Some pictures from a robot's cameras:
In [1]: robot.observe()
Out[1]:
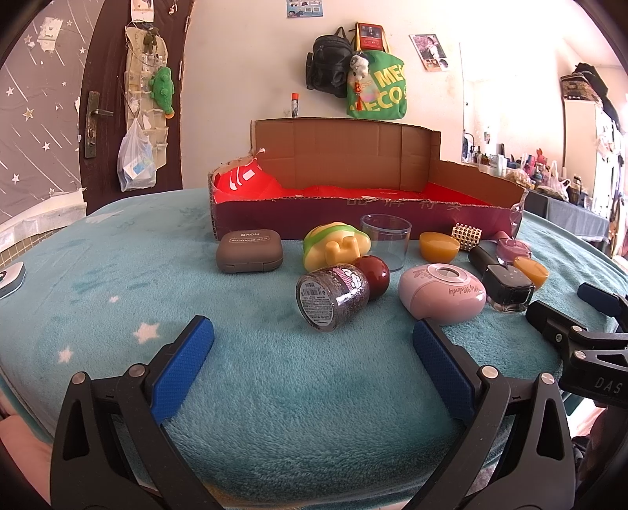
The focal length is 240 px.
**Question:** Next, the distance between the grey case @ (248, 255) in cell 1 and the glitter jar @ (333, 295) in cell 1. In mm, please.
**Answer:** Straight line: 78 millimeters.

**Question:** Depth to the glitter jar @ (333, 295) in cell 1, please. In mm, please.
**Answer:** I'd say 104 millimeters.

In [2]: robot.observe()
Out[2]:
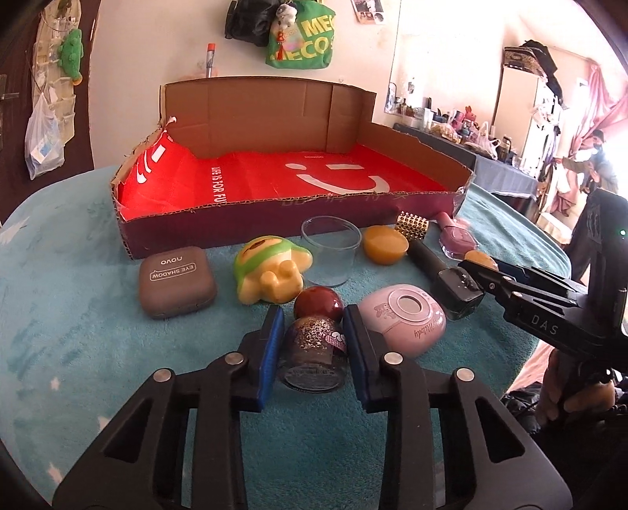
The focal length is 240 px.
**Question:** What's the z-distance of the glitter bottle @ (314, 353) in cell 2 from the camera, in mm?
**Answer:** 89 millimeters.

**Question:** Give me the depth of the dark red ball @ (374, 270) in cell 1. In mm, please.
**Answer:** Maybe 129 millimeters.

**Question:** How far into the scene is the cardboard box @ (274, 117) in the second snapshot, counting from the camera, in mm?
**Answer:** It's roughly 357 millimeters from the lens.

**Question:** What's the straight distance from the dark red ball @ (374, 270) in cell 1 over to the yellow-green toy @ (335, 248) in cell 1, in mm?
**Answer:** Straight line: 29 millimeters.

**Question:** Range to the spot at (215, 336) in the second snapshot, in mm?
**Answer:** Close to 115 millimeters.

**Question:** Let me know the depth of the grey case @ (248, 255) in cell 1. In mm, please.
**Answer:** Close to 159 millimeters.

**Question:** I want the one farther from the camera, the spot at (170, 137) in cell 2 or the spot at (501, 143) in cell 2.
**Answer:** I think the spot at (501, 143) in cell 2.

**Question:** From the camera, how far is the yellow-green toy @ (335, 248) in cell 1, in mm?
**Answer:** The yellow-green toy @ (335, 248) in cell 1 sits about 146 millimeters away.

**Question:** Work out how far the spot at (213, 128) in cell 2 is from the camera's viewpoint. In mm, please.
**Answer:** 327 millimeters or so.

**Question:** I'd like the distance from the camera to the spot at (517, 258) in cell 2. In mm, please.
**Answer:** It's 216 millimeters away.

